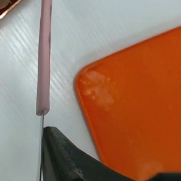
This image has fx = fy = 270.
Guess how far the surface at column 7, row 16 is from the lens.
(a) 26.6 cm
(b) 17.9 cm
(a)
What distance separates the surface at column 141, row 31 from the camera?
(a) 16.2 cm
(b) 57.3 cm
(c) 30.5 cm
(c)
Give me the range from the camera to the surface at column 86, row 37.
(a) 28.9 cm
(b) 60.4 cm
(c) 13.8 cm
(a)
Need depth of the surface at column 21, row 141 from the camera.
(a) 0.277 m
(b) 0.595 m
(a)
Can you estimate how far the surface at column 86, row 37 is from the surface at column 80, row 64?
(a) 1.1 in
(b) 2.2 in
(a)
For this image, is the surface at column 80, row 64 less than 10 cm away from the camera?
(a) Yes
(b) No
(b)
